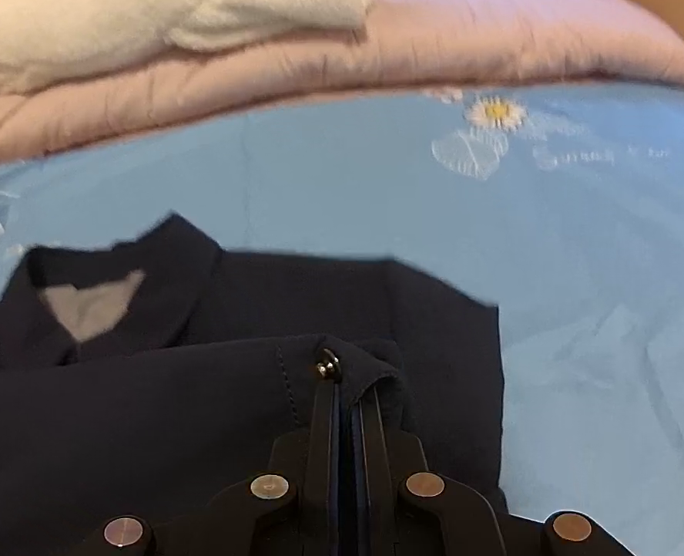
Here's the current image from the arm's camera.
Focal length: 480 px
Q: Can you tell if the spot at pixel (466, 37) is closer to the camera than the spot at pixel (396, 539)? (yes/no)
A: No
Q: How far off is the spot at pixel (564, 187) from whoever took this picture? Tell me briefly.
A: Estimated at 36.3 centimetres.
Q: Tell me which of the spot at pixel (125, 496) and the spot at pixel (513, 147) is more distant from the lens. Tell me briefly.
A: The spot at pixel (513, 147), it's more distant.
Q: How far do you reckon the spot at pixel (125, 496) is from the spot at pixel (396, 539)? Tell me briefly.
A: Looks like 13.2 centimetres.
Q: How far does the spot at pixel (505, 133) lie from the point of view of this shot? Tell me briefly.
A: Roughly 42.1 centimetres from the viewpoint.
Q: what depth is the spot at pixel (85, 510) at
Tell me briefly.
A: Looks like 15.7 centimetres.
